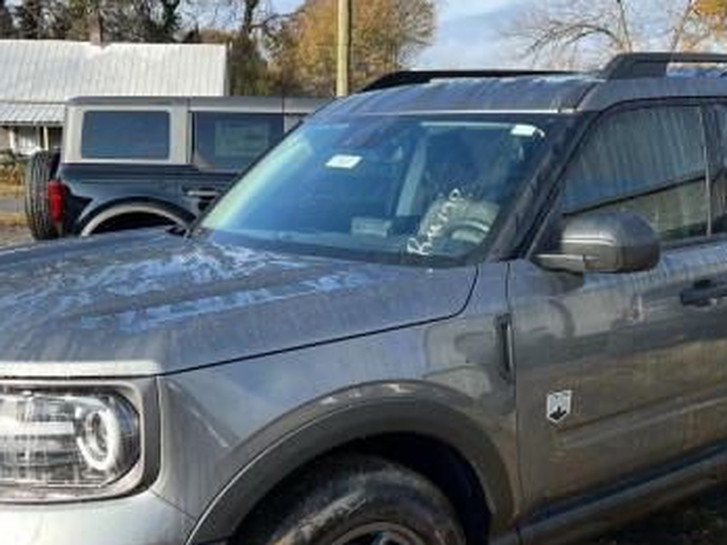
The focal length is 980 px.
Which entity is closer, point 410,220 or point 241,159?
point 410,220

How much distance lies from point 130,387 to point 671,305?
1.92 metres

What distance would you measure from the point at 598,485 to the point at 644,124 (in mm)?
1272

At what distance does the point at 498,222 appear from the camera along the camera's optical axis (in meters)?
3.04

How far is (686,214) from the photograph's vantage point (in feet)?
11.6

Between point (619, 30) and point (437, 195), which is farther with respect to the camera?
point (619, 30)

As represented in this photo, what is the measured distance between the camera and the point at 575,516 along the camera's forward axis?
315 cm

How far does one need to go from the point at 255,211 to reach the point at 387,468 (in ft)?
4.49

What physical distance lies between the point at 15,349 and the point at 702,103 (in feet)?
8.65

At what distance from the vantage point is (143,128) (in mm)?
9636

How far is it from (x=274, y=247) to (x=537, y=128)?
958 millimetres

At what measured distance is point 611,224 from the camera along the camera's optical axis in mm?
2899

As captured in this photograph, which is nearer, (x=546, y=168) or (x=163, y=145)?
(x=546, y=168)

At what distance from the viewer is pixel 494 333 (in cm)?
282

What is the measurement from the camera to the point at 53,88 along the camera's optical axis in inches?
1487

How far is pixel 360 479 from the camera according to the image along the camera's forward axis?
258 cm

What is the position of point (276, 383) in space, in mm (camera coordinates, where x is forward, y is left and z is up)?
(2394, 213, -273)

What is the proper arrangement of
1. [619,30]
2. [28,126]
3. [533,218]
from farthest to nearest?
1. [619,30]
2. [28,126]
3. [533,218]

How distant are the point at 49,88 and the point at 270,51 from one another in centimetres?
1826

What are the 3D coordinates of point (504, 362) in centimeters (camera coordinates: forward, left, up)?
(283, -41, -26)

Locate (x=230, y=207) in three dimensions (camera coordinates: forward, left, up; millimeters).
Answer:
(3895, 521, 251)

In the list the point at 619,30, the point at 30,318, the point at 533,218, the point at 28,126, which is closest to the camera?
the point at 30,318

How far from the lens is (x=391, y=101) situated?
12.7 feet
